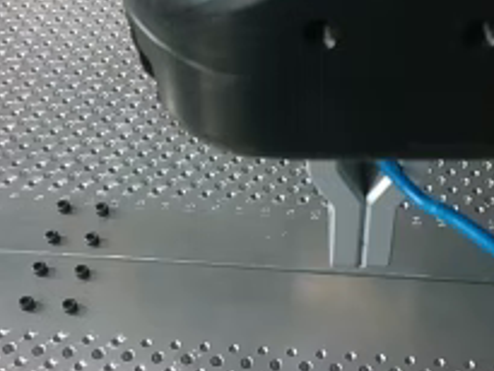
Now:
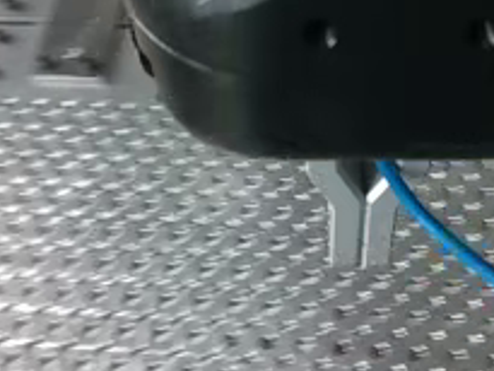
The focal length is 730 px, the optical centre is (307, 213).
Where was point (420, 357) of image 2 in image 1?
out of view
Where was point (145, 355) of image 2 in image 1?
out of view
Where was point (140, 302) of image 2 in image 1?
out of view
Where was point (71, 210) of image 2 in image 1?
out of view
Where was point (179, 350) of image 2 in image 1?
out of view
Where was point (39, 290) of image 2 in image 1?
out of view
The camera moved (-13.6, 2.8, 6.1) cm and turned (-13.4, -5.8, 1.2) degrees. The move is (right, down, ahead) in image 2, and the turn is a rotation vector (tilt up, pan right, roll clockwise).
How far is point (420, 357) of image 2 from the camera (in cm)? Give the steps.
Same point in image 1: out of view, so can't triangulate
Estimated depth ≈ 38.8 cm
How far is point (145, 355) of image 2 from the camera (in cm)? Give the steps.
Same point in image 1: out of view, so can't triangulate
Estimated depth ≈ 39.9 cm
